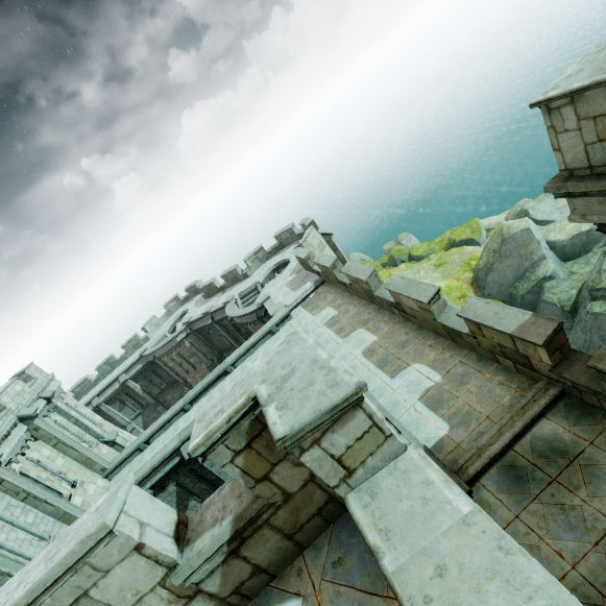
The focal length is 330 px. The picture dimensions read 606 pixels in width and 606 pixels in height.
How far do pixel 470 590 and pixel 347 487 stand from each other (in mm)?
892

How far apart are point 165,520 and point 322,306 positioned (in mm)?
15503

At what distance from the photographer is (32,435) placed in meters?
16.5

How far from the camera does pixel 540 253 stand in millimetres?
22920

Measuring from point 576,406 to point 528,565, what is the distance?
282 inches

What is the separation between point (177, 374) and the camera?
34.6 meters

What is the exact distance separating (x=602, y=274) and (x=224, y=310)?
84.7 feet

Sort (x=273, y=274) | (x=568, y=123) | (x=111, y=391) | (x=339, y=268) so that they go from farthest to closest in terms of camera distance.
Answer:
(x=111, y=391)
(x=273, y=274)
(x=339, y=268)
(x=568, y=123)

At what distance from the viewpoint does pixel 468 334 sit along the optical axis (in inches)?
362

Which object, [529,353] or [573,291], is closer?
[529,353]

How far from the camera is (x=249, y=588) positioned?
302 centimetres

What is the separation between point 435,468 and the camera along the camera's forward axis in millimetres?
2230

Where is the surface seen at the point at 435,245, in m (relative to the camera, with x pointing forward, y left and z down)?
(33.30, -13.05, -5.60)

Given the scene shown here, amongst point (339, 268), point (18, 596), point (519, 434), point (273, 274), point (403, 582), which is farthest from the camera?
point (273, 274)

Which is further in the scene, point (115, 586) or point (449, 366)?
point (449, 366)

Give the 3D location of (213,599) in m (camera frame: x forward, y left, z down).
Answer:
(2.98, 0.83, 2.73)

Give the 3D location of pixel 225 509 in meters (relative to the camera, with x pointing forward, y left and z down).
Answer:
(3.02, 0.71, 1.91)

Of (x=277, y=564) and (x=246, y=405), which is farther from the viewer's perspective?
(x=277, y=564)

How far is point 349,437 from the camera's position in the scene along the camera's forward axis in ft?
7.33

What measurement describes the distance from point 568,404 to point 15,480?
19.5m

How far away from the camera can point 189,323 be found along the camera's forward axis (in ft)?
107

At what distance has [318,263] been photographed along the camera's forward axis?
18.2 meters

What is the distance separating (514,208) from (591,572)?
3222 cm
